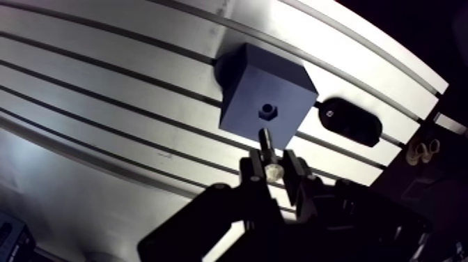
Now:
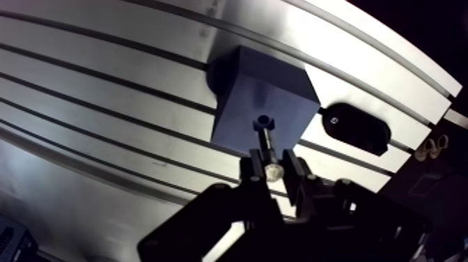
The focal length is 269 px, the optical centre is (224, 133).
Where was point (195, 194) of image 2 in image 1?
[198, 186]
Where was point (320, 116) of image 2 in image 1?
[316, 109]
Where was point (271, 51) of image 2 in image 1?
[274, 49]
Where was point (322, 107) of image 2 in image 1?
[318, 101]
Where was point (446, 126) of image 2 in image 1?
[438, 131]
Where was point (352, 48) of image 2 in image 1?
[346, 47]
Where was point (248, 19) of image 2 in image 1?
[255, 20]
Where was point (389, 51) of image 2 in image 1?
[380, 50]
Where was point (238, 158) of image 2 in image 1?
[240, 149]
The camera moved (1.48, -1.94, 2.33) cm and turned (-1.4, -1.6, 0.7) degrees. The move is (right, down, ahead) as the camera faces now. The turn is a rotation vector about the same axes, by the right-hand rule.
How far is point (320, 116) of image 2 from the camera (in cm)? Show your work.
In image 1: (316, 109)
Lens distortion: too large to triangulate
Depth ≈ 30.0 cm
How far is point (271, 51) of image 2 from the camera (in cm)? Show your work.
In image 1: (274, 49)
Lens distortion: small
Without the rotation = (274, 49) rotated by (1.4, 1.6, -0.7) degrees = (281, 41)
Parallax in x = 281 - 271 = 10 px
Pixels from centre = 281 - 224 = 57 px
Depth = (focal length * move right - pixels from centre * move ahead) / parallax = (269 * 1.48 - 57 * 2.33) / 10 = (398.12 - 132.81) / 10 = 265.31 / 10 = 26.5 cm
